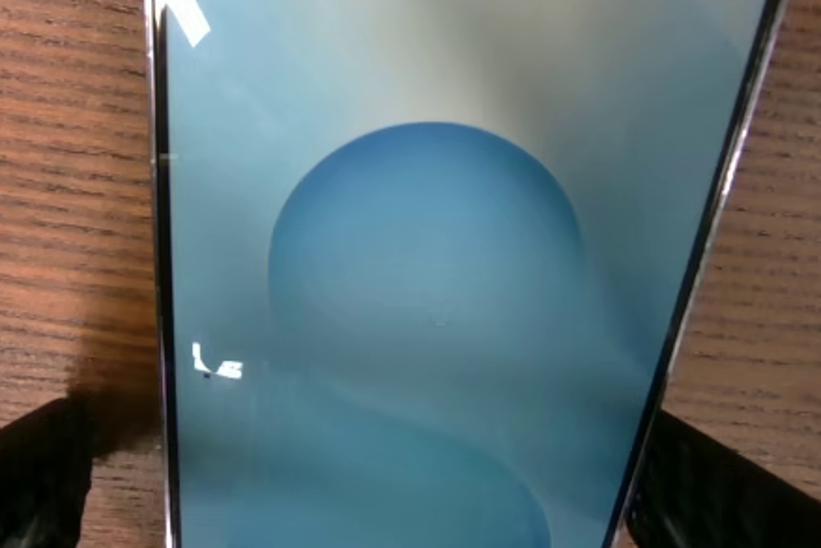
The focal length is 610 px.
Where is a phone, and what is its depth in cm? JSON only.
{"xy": [457, 62], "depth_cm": 6.9}
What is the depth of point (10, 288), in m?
0.089
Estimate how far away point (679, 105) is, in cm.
7.1
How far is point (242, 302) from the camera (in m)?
0.078
